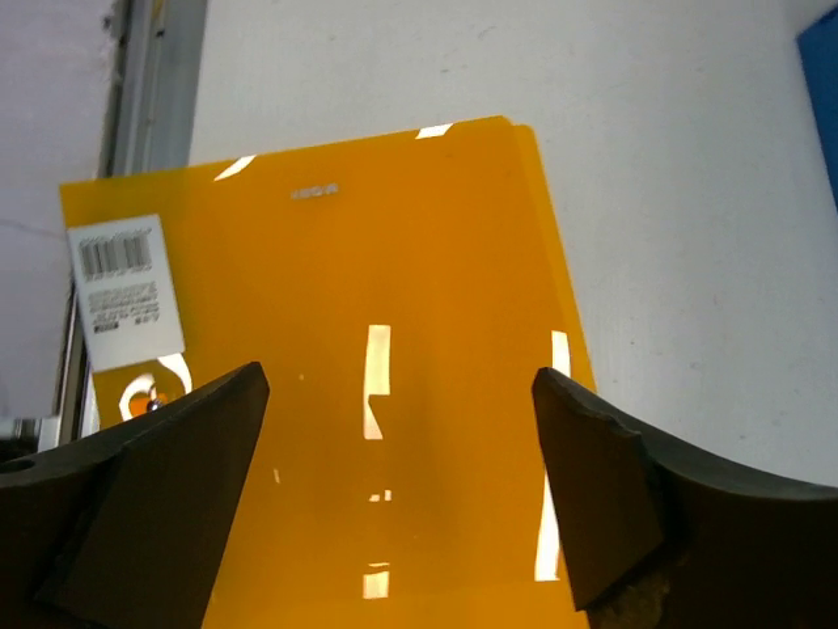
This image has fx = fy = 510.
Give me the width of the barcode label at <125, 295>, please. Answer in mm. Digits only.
45
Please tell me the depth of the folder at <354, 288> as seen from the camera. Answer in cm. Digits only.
26.4
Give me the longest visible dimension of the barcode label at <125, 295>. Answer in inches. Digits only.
2.8
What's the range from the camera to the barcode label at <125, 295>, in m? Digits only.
0.247
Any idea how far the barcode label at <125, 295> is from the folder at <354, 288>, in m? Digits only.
0.111
